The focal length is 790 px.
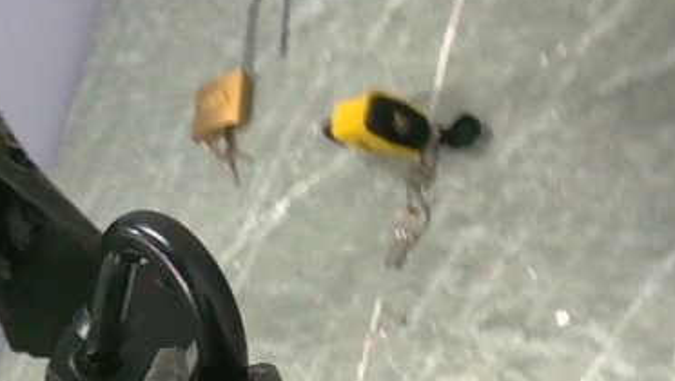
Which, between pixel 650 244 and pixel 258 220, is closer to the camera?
pixel 650 244

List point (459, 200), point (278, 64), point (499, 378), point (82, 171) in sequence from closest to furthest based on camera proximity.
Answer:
point (499, 378), point (459, 200), point (278, 64), point (82, 171)

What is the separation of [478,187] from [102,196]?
1.406ft

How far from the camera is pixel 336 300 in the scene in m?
0.500

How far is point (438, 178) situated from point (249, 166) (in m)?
0.182

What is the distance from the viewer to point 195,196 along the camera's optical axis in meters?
0.643

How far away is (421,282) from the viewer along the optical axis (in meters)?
0.460

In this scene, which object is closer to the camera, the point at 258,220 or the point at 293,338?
the point at 293,338

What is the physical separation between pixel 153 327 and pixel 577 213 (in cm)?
28.9

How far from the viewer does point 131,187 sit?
2.355 ft

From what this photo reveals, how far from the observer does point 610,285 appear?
384 mm

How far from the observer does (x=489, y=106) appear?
46.9 centimetres

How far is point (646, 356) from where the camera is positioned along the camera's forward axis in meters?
0.361

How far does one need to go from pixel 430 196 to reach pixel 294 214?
117mm

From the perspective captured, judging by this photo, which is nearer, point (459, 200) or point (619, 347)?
point (619, 347)

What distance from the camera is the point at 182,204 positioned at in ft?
2.139

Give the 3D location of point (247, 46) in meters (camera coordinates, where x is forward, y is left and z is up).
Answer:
(0.655, 0.075, 0.116)

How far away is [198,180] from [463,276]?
28.2 cm

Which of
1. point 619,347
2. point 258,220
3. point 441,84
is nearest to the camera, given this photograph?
point 619,347

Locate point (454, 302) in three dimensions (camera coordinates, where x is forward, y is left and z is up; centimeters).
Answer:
(44.0, -6.4, -6.2)

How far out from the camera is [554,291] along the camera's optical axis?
402mm

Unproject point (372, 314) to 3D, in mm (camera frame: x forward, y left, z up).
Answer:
(476, -21, -76)

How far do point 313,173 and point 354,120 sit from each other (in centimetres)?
9.4
